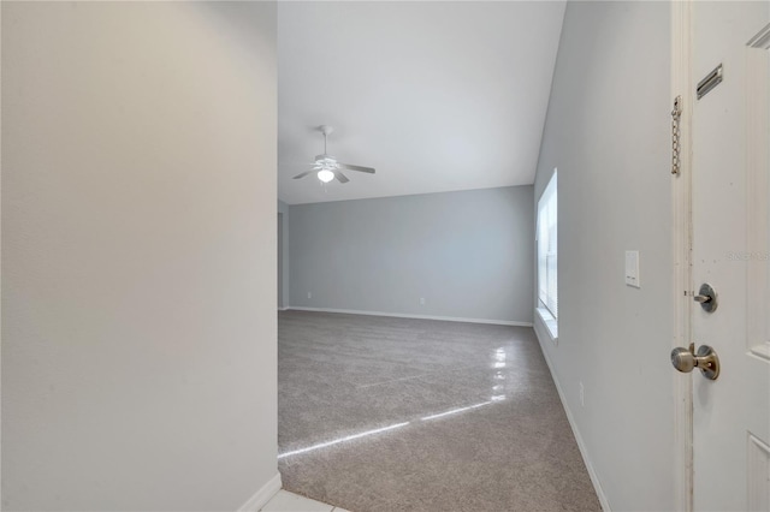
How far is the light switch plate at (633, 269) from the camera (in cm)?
100.0
